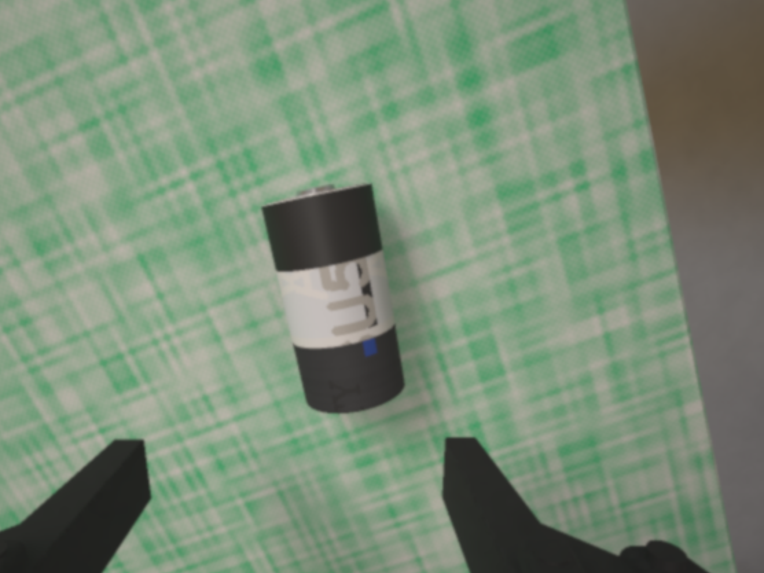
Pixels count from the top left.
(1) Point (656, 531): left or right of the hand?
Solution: right
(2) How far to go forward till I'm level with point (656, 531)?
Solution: 3.7 centimeters
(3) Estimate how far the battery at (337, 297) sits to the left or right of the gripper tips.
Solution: right: 0.9 centimeters
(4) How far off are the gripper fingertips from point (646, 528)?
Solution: 12.0 centimeters
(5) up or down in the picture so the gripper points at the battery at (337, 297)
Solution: up
